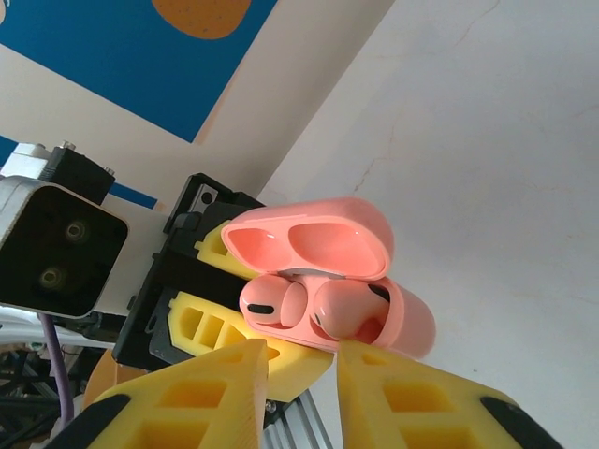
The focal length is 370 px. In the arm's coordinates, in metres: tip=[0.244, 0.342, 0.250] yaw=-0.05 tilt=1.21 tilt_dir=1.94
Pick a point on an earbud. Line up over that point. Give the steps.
Earbud: pixel (271, 299)
Where the gripper would land: (576, 416)
Error right in the image ≈ -0.010 m
Error up in the image ≈ 0.017 m
Image right, in the arm's axes = (cos(yaw), sin(yaw)) = (cos(-0.05), sin(-0.05)) = (0.999, -0.050)
Image up, in the arm's axes = (-sin(yaw), cos(yaw)) = (0.050, 0.999)
Move = error right * image right + error up * image up = -0.010 * (0.999, -0.050) + 0.017 * (0.050, 0.999) = (-0.009, 0.017) m
New position = tip + move = (0.244, 0.342) + (-0.009, 0.017) = (0.235, 0.359) m
Length of the move = sqrt((-0.009)^2 + 0.017^2) = 0.019 m
Lined up to begin with (within 0.02 m)? 0.019 < 0.02, so yes
